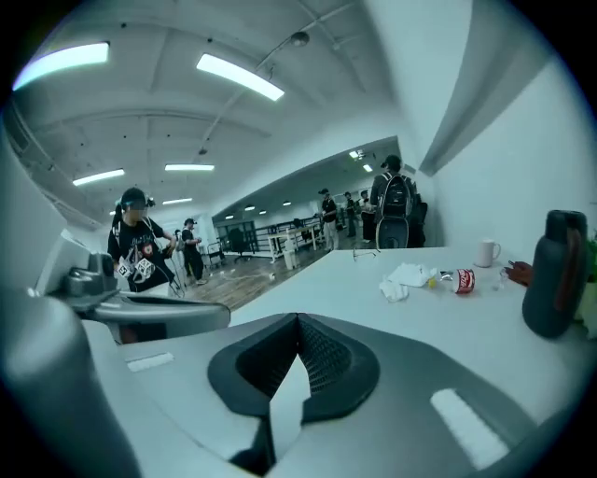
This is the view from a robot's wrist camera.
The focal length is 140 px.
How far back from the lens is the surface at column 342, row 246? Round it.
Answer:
368 cm.
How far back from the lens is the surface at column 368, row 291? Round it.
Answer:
40 cm.
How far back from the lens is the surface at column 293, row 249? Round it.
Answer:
286 cm.
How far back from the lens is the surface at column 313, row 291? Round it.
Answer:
48 cm.
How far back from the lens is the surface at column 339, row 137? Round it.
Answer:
224 cm.
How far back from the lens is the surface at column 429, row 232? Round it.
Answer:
168 cm.
